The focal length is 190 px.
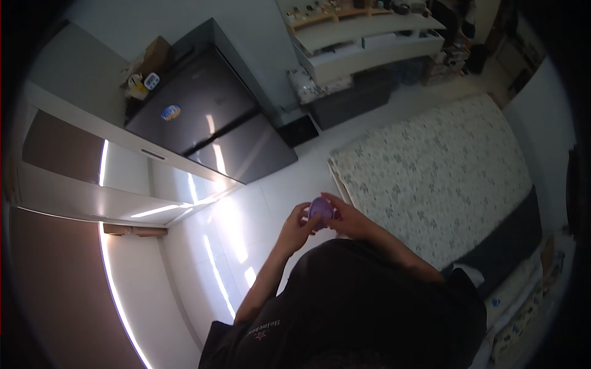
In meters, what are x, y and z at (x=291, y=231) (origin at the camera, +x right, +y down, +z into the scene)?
(-0.004, 0.092, 0.448)

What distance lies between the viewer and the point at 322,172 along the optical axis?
1.576m

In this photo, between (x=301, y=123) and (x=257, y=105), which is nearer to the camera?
(x=257, y=105)

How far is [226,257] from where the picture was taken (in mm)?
1610

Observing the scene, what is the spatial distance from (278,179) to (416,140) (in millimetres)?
1145

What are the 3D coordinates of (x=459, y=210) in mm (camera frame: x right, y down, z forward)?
(896, 93, 719)

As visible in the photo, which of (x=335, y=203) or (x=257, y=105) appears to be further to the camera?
(x=257, y=105)

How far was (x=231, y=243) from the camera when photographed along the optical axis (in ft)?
5.325

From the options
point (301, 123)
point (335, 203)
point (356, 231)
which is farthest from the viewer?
point (301, 123)

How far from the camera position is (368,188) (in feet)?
2.868

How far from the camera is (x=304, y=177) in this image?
1.603 m

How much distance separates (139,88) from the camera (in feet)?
1.576

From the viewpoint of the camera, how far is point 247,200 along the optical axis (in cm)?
163.8

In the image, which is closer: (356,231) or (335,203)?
(356,231)

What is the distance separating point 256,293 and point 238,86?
30.97 inches

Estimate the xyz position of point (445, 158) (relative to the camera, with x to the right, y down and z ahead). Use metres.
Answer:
(0.854, -0.196, 0.786)

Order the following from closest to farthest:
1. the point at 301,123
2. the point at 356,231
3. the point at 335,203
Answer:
the point at 356,231, the point at 335,203, the point at 301,123

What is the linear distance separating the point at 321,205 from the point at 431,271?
0.333 meters

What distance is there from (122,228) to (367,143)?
2159mm

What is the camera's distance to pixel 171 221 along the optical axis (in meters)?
1.628

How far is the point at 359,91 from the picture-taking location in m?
1.310

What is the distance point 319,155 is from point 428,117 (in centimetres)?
96.0

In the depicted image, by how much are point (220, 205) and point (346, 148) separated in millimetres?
1274
